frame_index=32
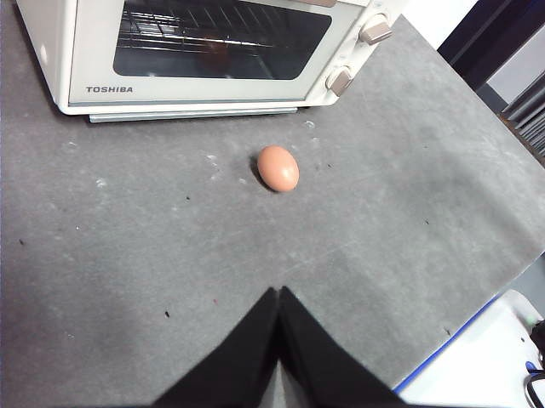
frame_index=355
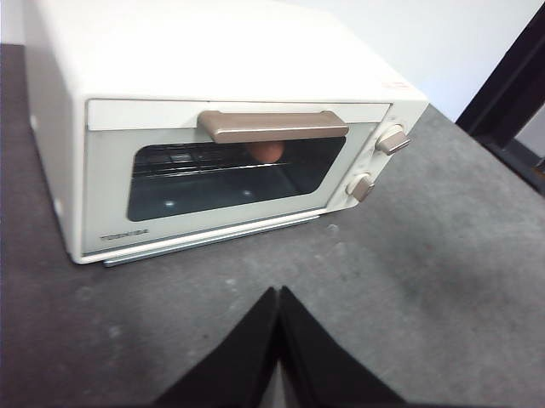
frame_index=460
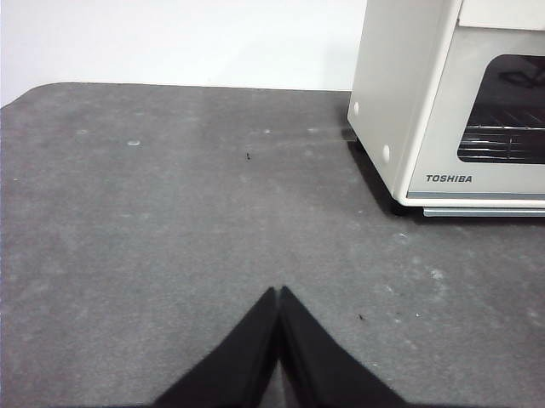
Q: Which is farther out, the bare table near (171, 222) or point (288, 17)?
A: Point (288, 17).
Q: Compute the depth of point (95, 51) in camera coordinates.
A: About 0.655 m.
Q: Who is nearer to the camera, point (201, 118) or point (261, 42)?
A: Point (201, 118).
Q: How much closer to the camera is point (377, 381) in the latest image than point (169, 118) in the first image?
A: 0.374 m.
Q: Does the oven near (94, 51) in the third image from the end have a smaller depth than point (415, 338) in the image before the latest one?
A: Yes.
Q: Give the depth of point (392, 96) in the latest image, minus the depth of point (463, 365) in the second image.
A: -0.096 m.
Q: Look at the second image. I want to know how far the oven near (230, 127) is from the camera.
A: About 0.278 m.
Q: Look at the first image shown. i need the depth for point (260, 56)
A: About 0.418 m.
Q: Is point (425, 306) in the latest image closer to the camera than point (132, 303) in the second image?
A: Yes.
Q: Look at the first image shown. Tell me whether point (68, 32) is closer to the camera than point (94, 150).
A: Yes.
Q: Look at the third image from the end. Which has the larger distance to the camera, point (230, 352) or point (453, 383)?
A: Point (453, 383).
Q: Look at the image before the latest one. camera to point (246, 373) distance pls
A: About 0.077 m.
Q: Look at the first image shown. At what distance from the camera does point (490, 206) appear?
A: About 0.670 m.
